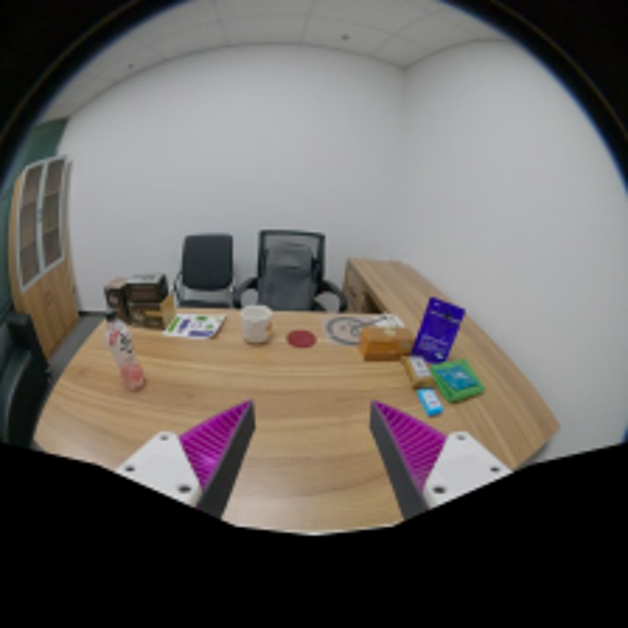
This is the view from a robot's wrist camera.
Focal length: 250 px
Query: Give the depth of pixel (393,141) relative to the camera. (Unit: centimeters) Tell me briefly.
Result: Along the camera's viewing axis, pixel (393,141) is 151.4 centimeters out.
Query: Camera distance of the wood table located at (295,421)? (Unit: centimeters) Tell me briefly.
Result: The z-distance from the camera to the wood table located at (295,421) is 48.0 centimeters.
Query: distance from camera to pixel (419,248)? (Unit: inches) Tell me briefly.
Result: Measured from the camera, pixel (419,248) is 60.3 inches away.
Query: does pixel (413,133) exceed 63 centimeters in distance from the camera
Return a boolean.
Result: True
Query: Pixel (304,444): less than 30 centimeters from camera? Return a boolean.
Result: False
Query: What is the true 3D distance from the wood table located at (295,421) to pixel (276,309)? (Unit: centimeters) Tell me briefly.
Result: The 3D distance between the wood table located at (295,421) and pixel (276,309) comes to 94.7 centimeters.
